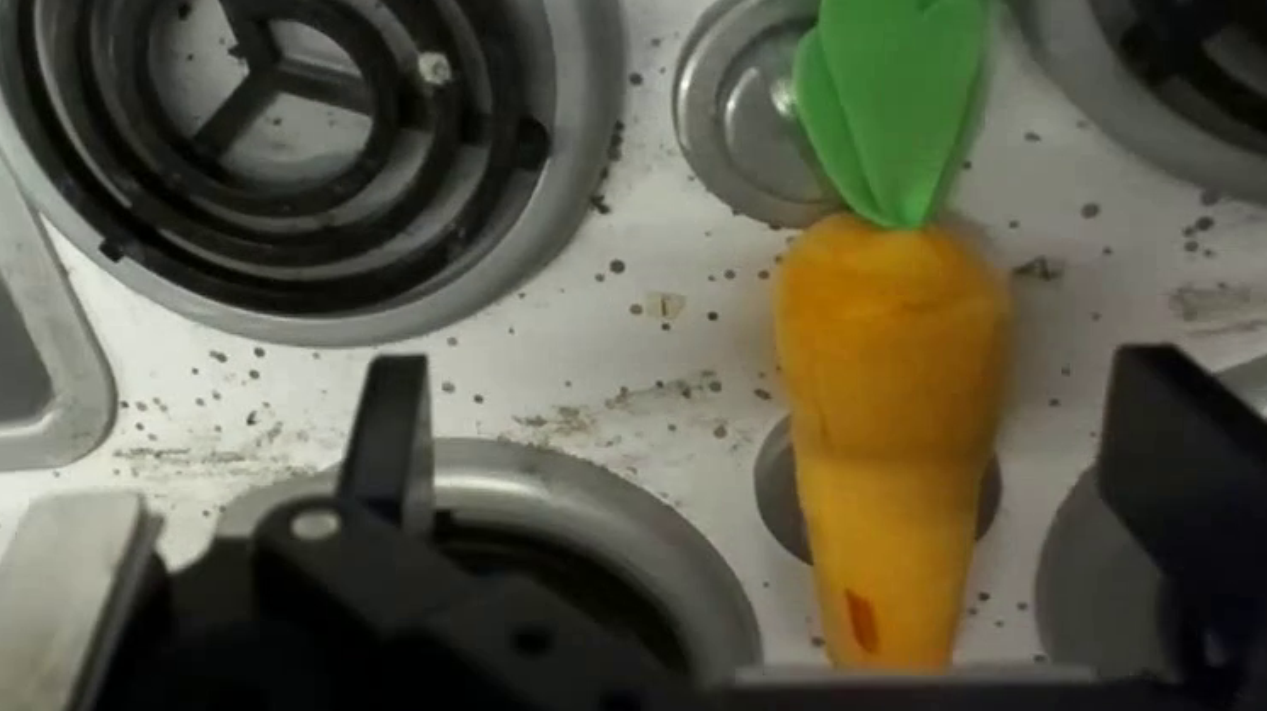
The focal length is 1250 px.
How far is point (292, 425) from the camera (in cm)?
31.0
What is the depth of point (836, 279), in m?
0.243
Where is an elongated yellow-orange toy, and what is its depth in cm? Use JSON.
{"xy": [894, 302], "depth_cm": 23.7}
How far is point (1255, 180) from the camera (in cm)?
22.9
